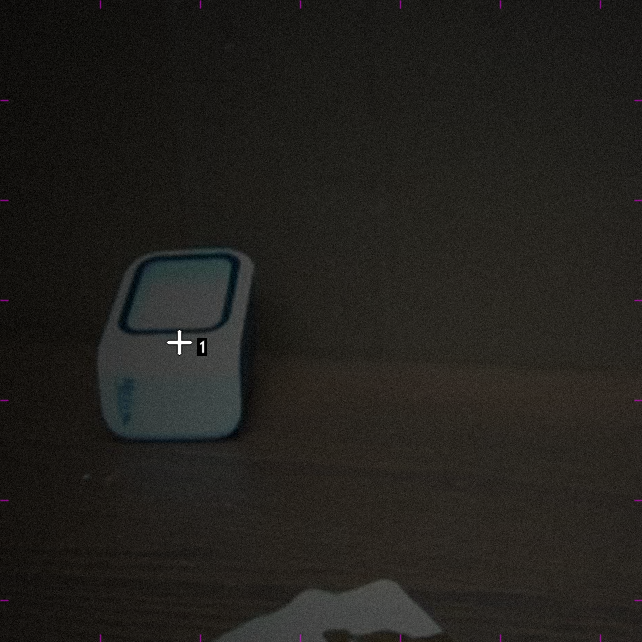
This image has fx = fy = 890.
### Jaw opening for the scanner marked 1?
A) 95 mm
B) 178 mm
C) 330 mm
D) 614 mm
A

